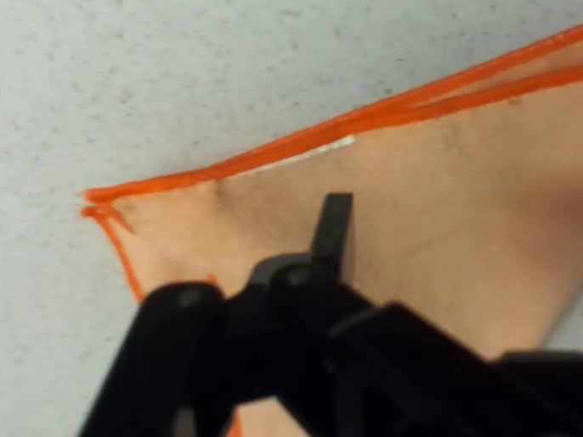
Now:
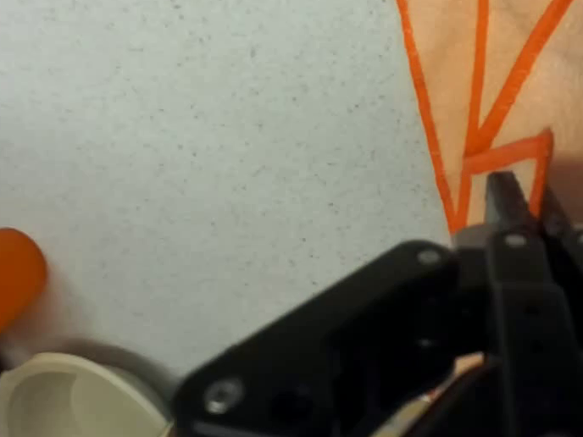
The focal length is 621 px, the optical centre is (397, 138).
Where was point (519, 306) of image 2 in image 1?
on the gripper
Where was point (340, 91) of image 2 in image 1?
[66, 342]
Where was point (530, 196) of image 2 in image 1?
on the gripper
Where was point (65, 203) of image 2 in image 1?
out of view
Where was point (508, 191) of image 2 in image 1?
on the gripper
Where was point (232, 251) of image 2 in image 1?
out of view
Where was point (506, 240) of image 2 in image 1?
on the gripper
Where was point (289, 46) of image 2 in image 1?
out of view
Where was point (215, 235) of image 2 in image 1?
out of view
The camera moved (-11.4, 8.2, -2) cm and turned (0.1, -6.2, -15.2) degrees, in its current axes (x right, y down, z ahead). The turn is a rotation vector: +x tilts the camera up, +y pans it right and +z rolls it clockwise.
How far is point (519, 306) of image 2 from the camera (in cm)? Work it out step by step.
Same point in image 1: it moves with the camera, so can't triangulate
Depth by eye ~ 9.9 cm
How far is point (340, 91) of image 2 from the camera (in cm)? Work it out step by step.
Same point in image 1: (66, 342)
Lens distortion: small
Without the rotation = (66, 342) rotated by (-0.1, 6.2, 15.2) degrees = (108, 252)
Disparity in x = 108 - 340 = -232 px
Pixels from centre = 108 - 397 = -289 px
Depth = (focal length * move right - pixels from centre * move ahead) / disparity = (621 * (-11.4) - (-289) * (-2)) / (-232) = (-7079.4 - 578) / (-232) = -7657.4 / (-232) = 33.0 cm
